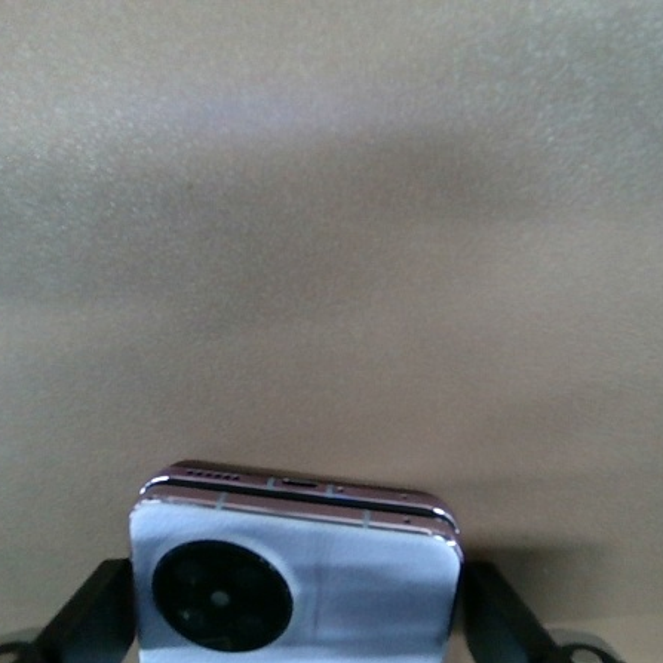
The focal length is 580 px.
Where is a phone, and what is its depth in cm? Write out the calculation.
Location: (294, 592)
Opposite edges: (135, 586), (456, 586)
Span in the image = 456 - 135 = 321 px
True span ≈ 7.3 cm
Distance from the camera = focal length * true span / span in the image = 580 * 7.3 / 321 = 13.2 cm
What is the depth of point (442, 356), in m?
0.123
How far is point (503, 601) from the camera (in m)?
0.124
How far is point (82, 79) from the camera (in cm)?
11.0
